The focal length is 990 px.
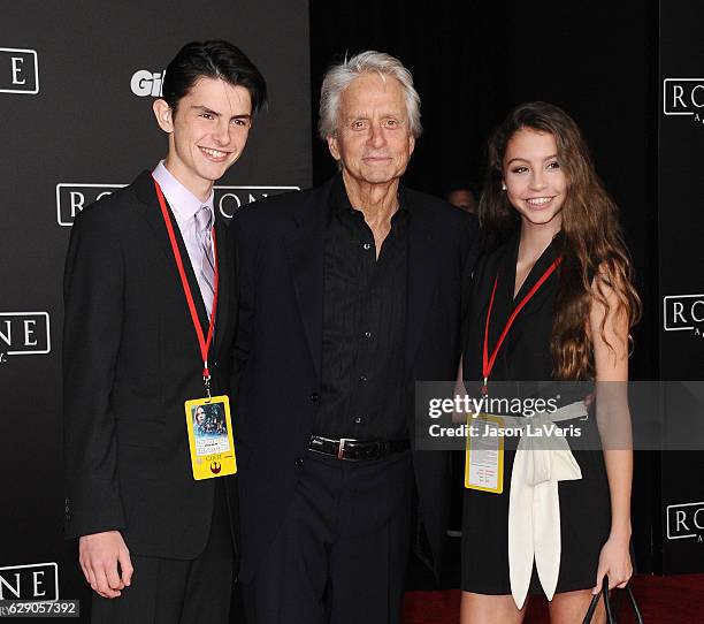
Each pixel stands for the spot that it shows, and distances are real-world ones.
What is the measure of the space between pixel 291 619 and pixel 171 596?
16.1 inches

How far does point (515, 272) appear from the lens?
2477 mm

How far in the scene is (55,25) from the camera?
10.8ft

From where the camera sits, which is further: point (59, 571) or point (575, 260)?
point (59, 571)

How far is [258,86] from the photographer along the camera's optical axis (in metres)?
2.34

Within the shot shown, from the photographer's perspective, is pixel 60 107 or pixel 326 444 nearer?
pixel 326 444

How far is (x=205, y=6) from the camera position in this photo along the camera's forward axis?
11.4ft

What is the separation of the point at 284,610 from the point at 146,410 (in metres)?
0.68

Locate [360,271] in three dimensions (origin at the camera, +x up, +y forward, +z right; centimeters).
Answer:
(10, 249, 2)

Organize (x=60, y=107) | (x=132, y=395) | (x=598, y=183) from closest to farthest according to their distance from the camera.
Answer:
(x=132, y=395) → (x=598, y=183) → (x=60, y=107)

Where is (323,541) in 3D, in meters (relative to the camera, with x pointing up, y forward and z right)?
(-0.57, 2.44, -0.07)

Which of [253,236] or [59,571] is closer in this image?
[253,236]

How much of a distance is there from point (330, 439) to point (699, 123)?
2831mm

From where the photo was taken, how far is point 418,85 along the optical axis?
18.4ft

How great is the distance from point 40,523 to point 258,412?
50.6 inches

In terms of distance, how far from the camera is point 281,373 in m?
2.43

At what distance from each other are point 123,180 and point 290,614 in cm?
167

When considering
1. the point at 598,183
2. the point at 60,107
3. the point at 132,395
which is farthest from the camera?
the point at 60,107

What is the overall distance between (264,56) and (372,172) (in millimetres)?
1284

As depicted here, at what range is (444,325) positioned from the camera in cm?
255

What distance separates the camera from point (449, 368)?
2568mm

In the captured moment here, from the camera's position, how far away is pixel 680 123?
4.41m

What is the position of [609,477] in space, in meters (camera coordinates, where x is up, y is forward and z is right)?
(-0.39, 2.33, 0.61)
